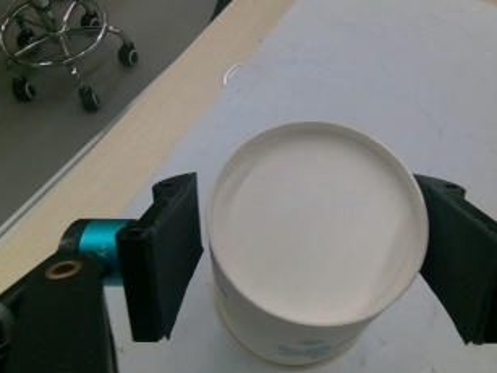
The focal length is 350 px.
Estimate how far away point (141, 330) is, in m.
0.078
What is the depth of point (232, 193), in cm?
8.9
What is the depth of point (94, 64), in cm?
119.2
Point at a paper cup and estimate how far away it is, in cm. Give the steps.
Pixel: (318, 229)
Opposite edges: (227, 163), (380, 311)
Span in the image = sqrt((380 - 227)^2 + (311 - 163)^2) = 213 px
Real span ≈ 5.0 cm
Distance from the camera = focal length * real span / span in the image = 350 * 5.0 / 213 = 8.2 cm
